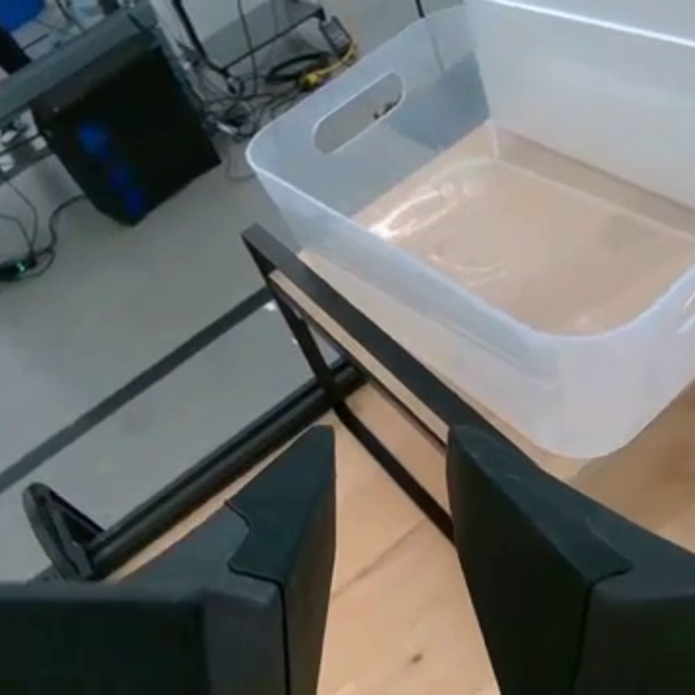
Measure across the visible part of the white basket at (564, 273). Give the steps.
Physical size ≈ 15.4 cm
Opposite edges: (405, 344), (663, 41)
Size in the image = sqrt((663 - 405)^2 + (344 - 41)^2) = 398 px
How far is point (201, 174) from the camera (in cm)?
245.4
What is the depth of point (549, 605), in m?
0.067
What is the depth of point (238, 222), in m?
2.177
